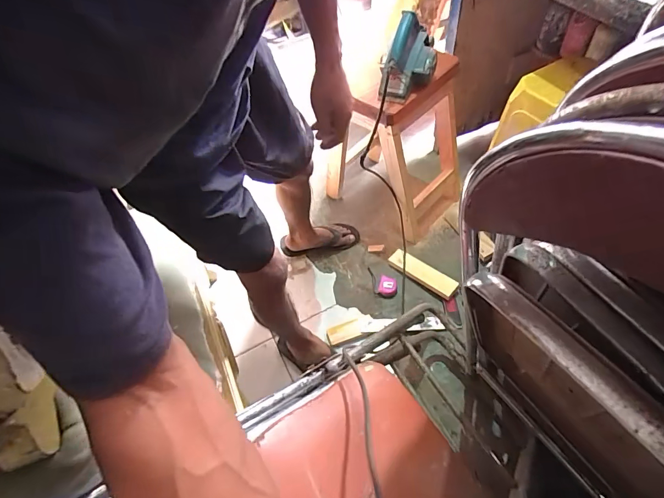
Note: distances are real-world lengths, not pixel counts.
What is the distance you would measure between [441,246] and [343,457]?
2.925 feet

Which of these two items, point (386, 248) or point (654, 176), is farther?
point (386, 248)

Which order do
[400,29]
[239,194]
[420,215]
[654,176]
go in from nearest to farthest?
[654,176], [239,194], [400,29], [420,215]

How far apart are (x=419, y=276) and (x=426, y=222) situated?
0.804 feet

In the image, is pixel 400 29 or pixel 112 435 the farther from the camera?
pixel 400 29

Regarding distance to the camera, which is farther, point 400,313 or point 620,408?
point 400,313

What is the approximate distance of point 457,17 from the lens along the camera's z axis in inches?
44.93

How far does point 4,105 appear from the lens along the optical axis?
0.168 meters

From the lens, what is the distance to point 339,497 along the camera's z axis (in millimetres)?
469

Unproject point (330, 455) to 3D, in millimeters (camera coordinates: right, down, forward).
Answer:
(0, 274, 505)

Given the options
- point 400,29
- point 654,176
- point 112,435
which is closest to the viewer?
point 654,176

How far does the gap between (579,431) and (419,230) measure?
82.2 centimetres

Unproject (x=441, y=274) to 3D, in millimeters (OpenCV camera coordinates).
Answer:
(338, 78, 1144)

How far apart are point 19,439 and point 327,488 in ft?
1.040

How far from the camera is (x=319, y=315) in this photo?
118.2cm

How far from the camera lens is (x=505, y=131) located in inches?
41.30

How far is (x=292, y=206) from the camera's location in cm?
106.5

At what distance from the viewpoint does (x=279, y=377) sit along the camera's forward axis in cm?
111.1

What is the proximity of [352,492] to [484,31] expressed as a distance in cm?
150.8

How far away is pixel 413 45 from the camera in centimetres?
95.2

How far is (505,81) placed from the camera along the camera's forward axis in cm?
138.0

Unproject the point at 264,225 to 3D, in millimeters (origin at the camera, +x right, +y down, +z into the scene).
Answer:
(-116, -42, 681)

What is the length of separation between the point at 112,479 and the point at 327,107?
52.8cm
